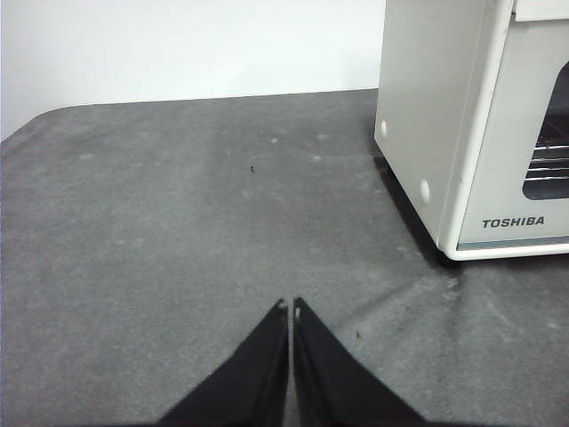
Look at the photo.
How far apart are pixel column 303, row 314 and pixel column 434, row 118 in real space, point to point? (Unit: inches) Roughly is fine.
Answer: 9 inches
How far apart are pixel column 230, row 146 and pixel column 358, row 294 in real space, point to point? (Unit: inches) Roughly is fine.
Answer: 12 inches
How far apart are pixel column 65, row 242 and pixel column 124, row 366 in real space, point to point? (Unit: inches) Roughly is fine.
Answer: 7 inches
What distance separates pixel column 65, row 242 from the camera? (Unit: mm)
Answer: 368 millimetres
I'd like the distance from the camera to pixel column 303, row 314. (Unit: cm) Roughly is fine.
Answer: 11 centimetres
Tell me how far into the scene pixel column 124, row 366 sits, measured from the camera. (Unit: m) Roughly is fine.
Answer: 0.25 metres
